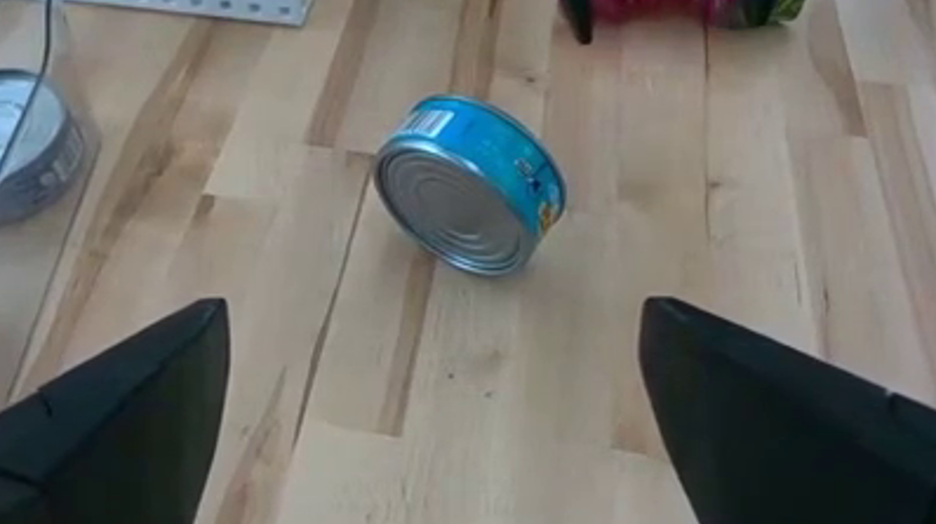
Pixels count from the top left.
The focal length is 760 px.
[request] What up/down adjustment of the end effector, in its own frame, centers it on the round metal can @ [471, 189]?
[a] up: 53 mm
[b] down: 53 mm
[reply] [b] down: 53 mm
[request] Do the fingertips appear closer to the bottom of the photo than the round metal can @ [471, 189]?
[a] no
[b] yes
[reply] [b] yes
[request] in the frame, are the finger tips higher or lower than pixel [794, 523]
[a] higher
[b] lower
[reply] [a] higher
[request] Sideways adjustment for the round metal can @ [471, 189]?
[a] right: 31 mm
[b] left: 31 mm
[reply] [a] right: 31 mm
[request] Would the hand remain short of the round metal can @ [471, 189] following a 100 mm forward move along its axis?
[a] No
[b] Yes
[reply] [b] Yes
